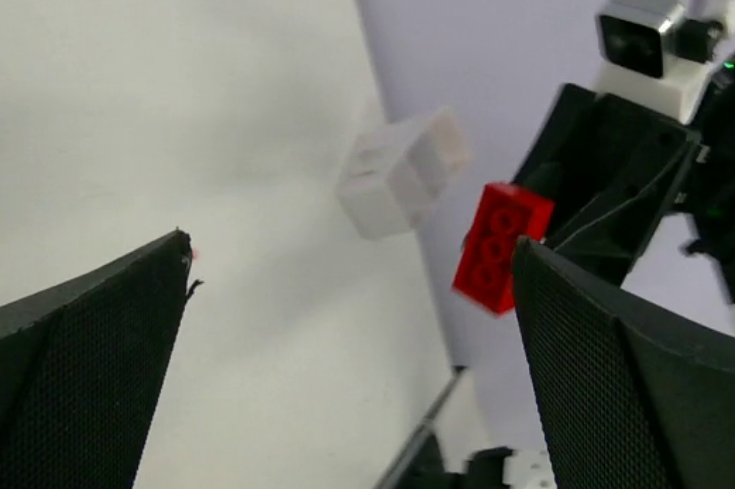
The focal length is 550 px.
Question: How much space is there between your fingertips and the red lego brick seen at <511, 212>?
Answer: roughly 15.5 cm

